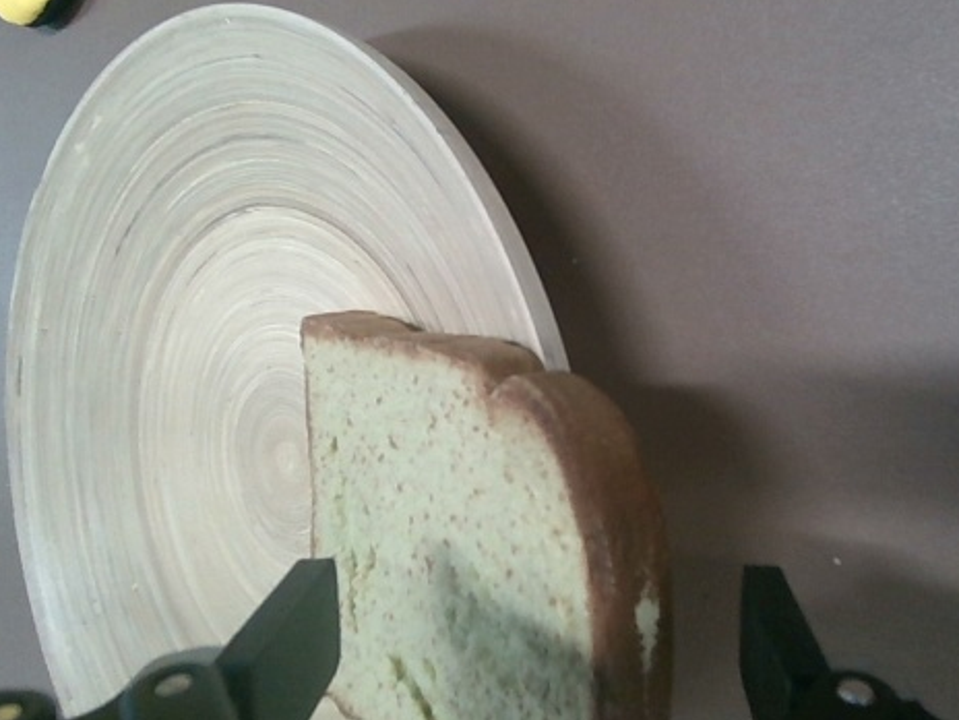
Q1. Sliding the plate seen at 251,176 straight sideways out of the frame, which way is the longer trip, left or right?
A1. Right.

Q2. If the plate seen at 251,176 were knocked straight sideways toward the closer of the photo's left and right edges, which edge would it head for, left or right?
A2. Left.

